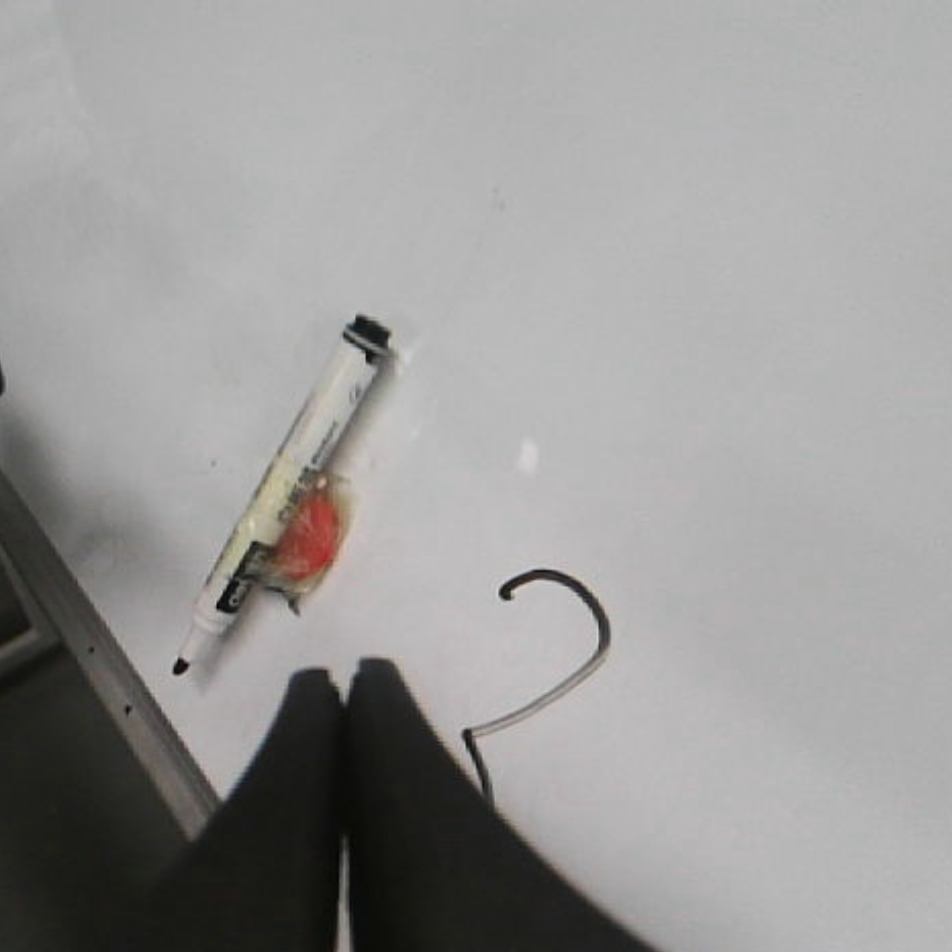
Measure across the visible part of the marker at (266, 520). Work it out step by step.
True span ≈ 14.0 cm
Endpoints: (182, 672), (377, 323)
Span in the image = √((377 - 182)² + (672 - 323)²) = 400 px
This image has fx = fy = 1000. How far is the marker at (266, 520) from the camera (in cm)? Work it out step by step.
Distance = focal length × true span / span in the image = 1000 × 14.0 / 400 = 35.0 cm
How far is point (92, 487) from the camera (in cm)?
43.2
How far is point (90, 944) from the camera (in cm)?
6.5
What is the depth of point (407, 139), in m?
0.345
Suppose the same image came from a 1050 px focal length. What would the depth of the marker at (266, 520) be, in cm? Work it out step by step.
Distance = focal length × true span / span in the image = 1050 × 14.0 / 400 = 36.8 cm
